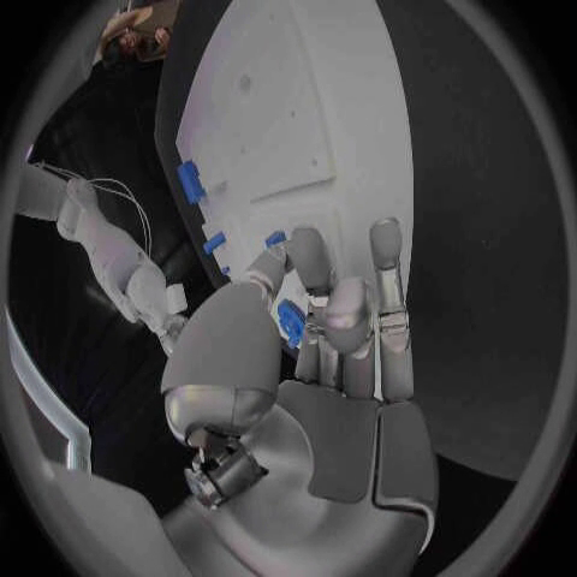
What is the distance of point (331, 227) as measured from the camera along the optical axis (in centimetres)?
12.2

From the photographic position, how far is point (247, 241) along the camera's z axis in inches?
8.85

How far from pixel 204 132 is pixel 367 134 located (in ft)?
0.661

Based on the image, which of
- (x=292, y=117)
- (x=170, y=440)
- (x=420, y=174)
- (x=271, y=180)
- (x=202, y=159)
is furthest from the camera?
(x=170, y=440)

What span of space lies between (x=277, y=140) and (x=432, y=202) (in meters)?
0.115

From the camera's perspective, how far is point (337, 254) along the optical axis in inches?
5.13

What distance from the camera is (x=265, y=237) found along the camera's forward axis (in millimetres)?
191

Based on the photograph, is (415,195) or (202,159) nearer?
(415,195)

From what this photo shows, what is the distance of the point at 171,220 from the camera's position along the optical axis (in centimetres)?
89.9

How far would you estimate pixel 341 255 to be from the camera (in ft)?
0.426

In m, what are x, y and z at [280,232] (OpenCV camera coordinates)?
(-0.011, -0.044, 0.158)

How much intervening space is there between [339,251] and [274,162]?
0.081 m

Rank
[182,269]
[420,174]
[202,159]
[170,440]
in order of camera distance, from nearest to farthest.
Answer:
[420,174], [202,159], [170,440], [182,269]

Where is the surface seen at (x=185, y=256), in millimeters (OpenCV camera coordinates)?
(-799, -194, 1073)

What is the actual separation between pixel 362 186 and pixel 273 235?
8.9cm

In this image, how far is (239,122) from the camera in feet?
0.394

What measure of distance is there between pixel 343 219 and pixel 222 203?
0.617ft

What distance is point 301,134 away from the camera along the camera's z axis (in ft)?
0.312

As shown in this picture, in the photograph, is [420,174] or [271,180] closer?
[420,174]

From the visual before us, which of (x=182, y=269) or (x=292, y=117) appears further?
(x=182, y=269)

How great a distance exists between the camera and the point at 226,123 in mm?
130

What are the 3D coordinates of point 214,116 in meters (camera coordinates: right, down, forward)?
(-0.088, -0.158, 0.134)
